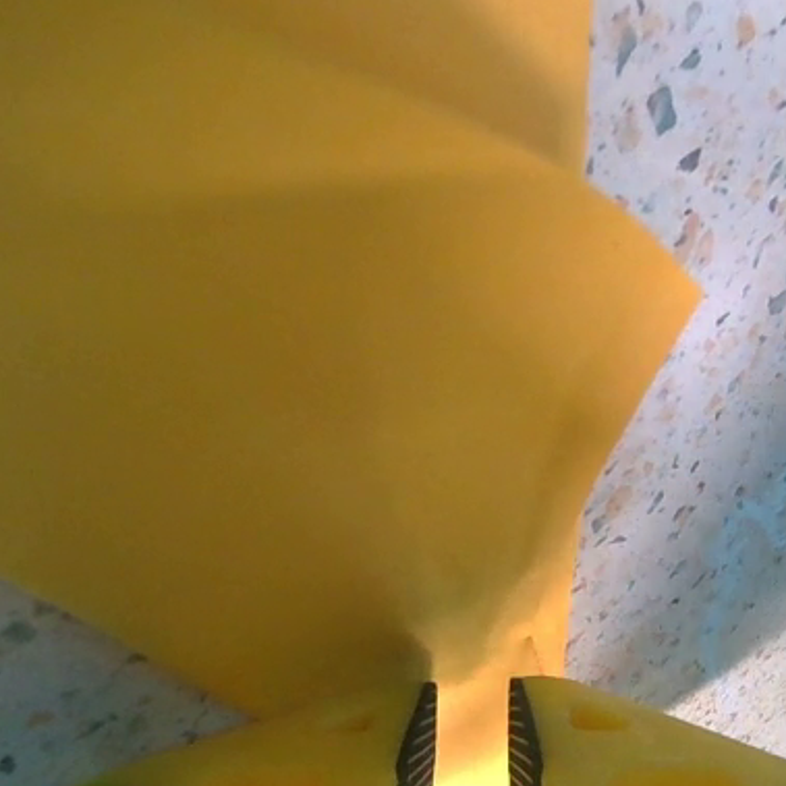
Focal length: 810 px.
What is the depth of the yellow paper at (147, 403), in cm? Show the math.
Real span ≈ 4.2 cm
Edge pixels: (60, 604), (308, 38)
Apparent span = √((308 - 60)² + (604 - 38)²) = 618 px
Depth = focal length · real span / apparent span = 810 · 4.2 / 618 = 5.5 cm
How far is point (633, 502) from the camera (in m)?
0.104
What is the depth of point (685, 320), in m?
0.092
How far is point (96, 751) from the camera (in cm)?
6.7
